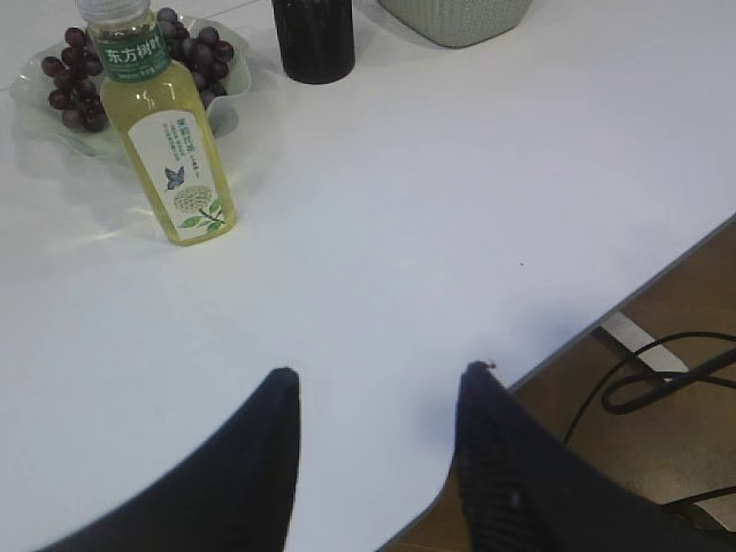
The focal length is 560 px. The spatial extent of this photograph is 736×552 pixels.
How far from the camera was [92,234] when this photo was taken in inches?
18.73

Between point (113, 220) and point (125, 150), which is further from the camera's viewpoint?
point (113, 220)

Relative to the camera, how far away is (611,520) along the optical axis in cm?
6.7

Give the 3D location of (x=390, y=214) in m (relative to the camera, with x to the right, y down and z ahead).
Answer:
(0.019, -0.036, 0.478)

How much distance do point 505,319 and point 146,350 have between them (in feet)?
0.846

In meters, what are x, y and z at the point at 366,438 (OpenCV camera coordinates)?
(-0.001, 0.115, 0.359)

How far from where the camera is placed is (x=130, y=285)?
1.447 ft

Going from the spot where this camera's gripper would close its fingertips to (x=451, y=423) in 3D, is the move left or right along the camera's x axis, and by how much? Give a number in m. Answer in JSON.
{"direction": "right", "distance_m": 0.051}

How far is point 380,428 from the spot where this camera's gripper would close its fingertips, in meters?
0.254

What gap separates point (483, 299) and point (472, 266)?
32 mm

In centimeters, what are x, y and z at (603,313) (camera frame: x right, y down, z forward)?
(17.0, 4.1, 41.2)

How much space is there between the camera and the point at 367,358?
39.4 centimetres

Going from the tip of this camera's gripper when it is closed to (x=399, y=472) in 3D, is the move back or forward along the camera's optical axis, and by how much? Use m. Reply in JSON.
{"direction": "forward", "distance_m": 0.225}

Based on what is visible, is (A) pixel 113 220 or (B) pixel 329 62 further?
(B) pixel 329 62

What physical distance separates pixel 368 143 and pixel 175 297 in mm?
228

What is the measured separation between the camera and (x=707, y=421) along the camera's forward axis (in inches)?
44.81

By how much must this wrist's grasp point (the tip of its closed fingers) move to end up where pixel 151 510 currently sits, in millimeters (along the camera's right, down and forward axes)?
(-29, -1, -51)

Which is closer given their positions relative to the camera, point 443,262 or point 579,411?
point 443,262

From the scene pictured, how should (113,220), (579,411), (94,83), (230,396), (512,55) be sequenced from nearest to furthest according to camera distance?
(230,396), (113,220), (94,83), (512,55), (579,411)

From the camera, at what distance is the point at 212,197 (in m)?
0.437

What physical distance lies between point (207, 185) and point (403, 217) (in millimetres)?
160

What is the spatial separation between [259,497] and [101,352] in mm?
366

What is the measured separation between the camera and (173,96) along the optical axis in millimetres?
369

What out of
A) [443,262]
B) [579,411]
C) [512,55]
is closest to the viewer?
[443,262]

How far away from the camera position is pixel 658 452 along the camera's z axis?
43.39 inches

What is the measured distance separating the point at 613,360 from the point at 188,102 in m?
1.116

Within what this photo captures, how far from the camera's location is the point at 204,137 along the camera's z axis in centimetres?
40.0
